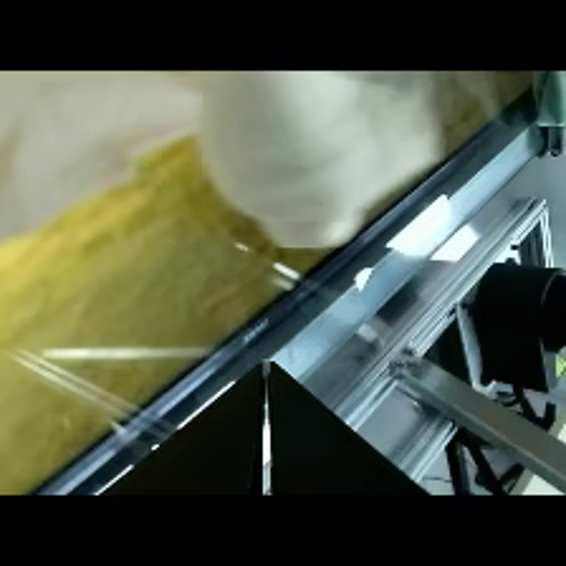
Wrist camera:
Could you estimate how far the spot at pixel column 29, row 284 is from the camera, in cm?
Close to 34.4 cm.

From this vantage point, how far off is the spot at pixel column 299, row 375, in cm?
Close to 50.6 cm.

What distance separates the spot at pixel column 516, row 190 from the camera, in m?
It's 0.759 m away.

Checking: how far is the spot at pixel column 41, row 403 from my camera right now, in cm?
36.3 cm or so.

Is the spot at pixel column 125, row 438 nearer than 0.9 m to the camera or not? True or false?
True

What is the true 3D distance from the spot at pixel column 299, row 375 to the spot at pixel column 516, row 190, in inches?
I get 16.9 in.

